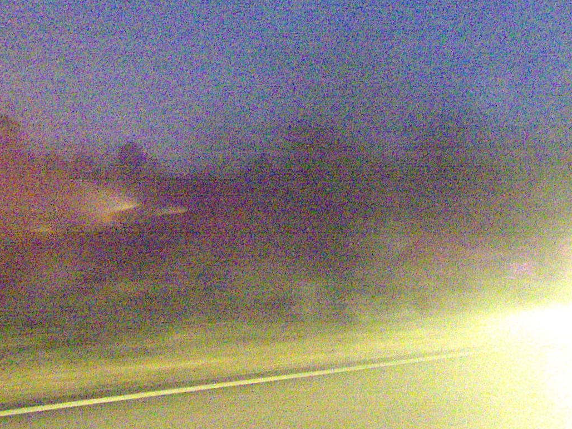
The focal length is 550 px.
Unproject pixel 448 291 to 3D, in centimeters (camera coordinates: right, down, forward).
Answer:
(325, 148, 1060)

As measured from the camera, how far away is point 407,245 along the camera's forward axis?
35.8 ft

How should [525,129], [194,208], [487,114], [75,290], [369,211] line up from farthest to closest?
[525,129]
[487,114]
[369,211]
[194,208]
[75,290]

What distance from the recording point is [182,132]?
9661 mm

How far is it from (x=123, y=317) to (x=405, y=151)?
6.61 metres

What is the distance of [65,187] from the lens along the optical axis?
28.4 ft

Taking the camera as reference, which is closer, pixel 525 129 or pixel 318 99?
pixel 318 99

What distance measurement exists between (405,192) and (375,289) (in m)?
2.20

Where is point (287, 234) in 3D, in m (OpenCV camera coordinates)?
(0.05, 0.35, 9.98)

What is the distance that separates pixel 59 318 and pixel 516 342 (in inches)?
242

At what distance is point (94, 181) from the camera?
29.2 ft

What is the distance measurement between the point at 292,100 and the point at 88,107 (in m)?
3.45

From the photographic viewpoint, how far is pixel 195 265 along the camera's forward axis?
920cm

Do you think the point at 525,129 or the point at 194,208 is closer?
the point at 194,208

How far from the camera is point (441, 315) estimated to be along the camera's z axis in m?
9.35

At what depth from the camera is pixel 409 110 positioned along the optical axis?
1157cm

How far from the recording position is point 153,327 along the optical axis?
25.6 feet

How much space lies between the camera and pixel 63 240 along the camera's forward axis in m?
8.63

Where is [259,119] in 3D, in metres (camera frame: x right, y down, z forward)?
(-0.44, -1.62, 9.94)

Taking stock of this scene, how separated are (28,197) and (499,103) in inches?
388

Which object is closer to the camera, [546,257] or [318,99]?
[318,99]

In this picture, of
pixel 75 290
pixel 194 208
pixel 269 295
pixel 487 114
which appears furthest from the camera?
pixel 487 114

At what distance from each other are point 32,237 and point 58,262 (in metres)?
0.53
